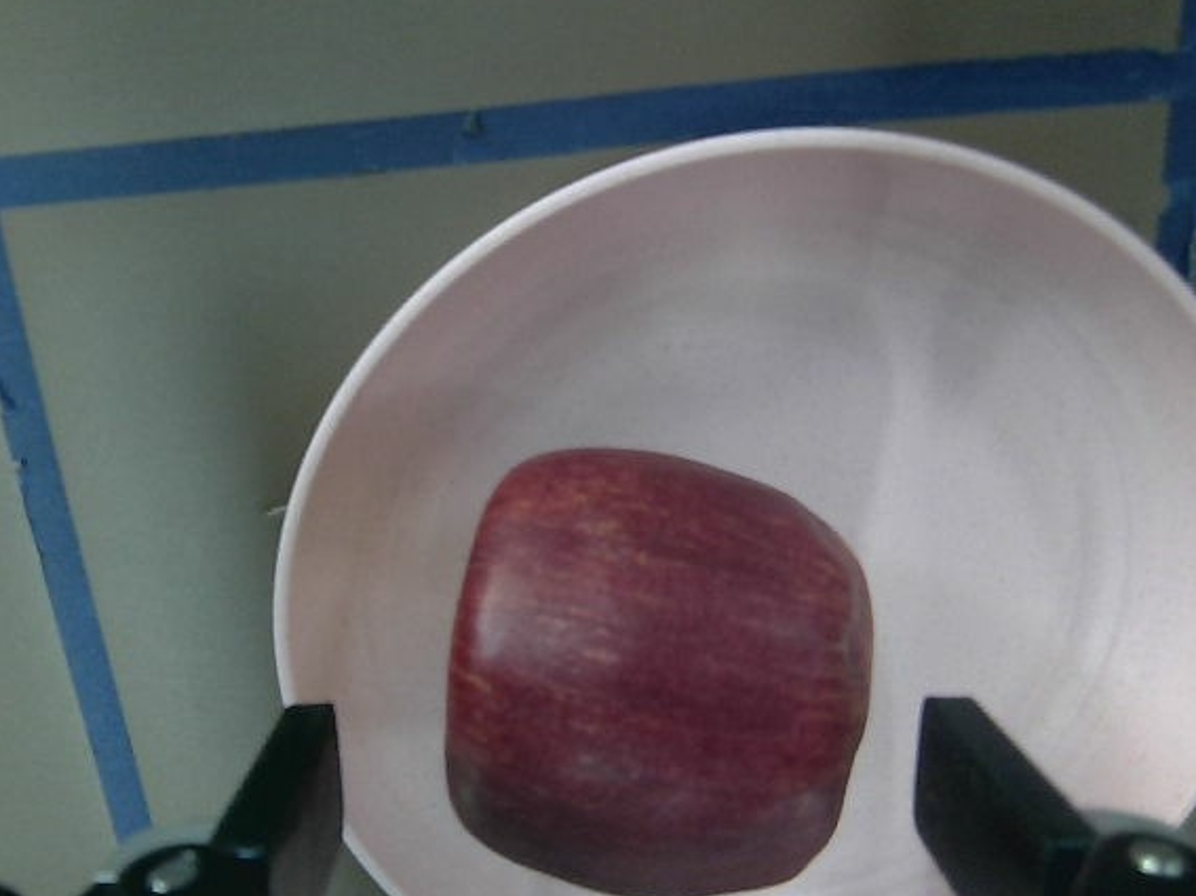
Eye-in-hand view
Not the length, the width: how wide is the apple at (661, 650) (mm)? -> Approx. 64 millimeters
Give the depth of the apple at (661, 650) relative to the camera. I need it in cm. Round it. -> Approx. 14 centimeters
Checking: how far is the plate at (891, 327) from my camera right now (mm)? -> Approx. 194 millimeters
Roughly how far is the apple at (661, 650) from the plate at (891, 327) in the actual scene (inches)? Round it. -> Approx. 4 inches
